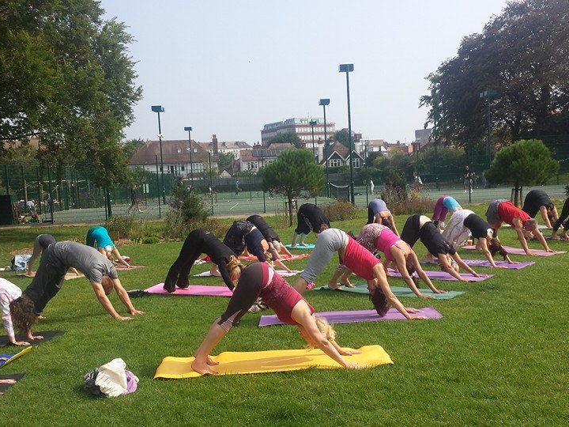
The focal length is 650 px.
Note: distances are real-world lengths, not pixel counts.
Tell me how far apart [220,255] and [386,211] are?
5663 millimetres

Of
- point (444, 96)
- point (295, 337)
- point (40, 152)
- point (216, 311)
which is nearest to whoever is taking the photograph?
point (295, 337)

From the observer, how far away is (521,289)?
10863 millimetres

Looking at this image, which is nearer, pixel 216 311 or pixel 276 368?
pixel 276 368

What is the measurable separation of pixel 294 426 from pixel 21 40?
20.1 m

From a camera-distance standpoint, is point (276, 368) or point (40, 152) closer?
point (276, 368)

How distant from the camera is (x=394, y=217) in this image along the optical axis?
2545 cm

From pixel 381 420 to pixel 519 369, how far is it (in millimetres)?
1955

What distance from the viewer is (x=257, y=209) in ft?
117

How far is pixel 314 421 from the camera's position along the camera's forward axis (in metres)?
5.50

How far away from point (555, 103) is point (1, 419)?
58294mm

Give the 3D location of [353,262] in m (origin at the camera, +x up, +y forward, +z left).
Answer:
(-0.69, 9.00, -0.96)

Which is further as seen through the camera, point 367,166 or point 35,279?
point 367,166

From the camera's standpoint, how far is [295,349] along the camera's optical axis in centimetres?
785

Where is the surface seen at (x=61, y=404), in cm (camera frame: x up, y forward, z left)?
(-183, 622, 214)

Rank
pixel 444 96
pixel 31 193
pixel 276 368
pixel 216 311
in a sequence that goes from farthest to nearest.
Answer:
pixel 444 96
pixel 31 193
pixel 216 311
pixel 276 368

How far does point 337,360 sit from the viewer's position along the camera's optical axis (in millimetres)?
6752

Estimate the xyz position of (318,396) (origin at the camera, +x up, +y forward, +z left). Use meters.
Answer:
(-1.72, 6.09, -0.32)

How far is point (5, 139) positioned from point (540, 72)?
149 feet

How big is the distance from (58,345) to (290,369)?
11.1 feet

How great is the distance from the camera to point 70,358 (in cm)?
777

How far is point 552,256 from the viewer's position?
14.3 m

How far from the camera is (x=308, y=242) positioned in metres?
19.6
